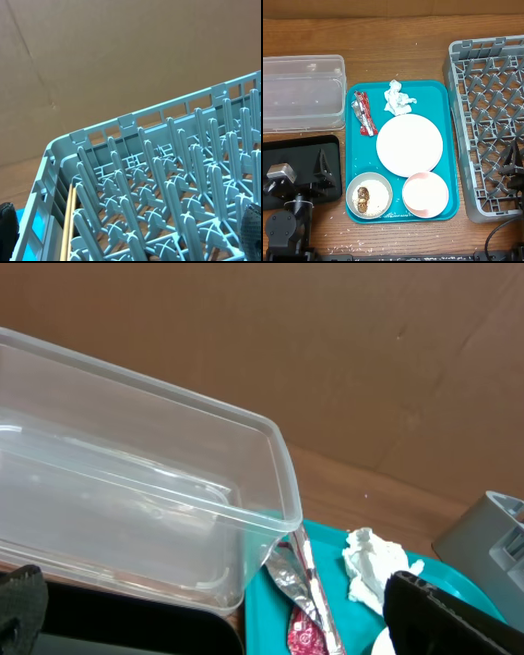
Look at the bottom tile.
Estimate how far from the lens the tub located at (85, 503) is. 25.0 centimeters
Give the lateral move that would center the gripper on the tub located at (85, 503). 9.2 centimeters left
